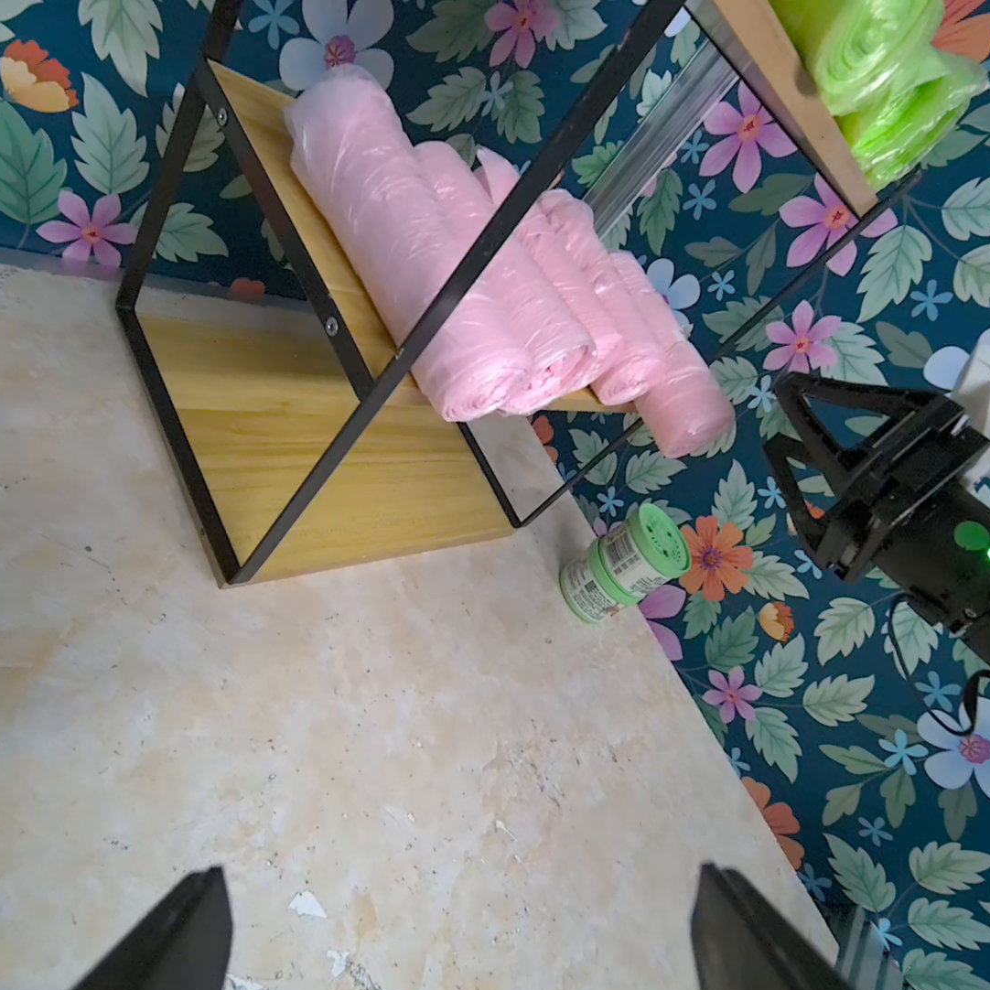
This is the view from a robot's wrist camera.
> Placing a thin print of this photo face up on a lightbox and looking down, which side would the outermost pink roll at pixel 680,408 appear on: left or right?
right
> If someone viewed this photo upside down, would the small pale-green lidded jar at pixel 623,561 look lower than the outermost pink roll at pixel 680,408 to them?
no
